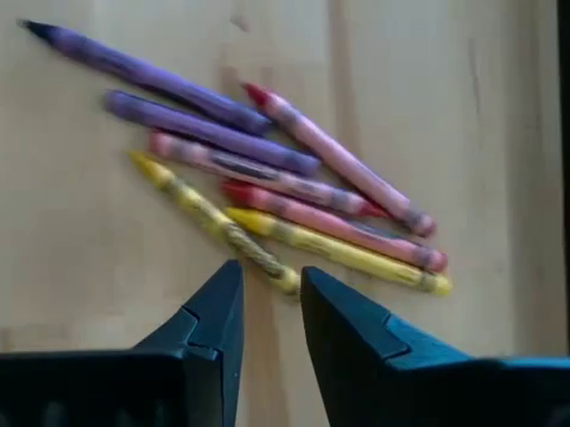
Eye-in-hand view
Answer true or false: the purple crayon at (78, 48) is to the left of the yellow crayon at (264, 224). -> True
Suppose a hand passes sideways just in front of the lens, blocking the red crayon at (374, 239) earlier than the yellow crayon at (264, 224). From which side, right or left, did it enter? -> Right
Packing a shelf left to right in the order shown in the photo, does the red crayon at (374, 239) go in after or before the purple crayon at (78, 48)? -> After
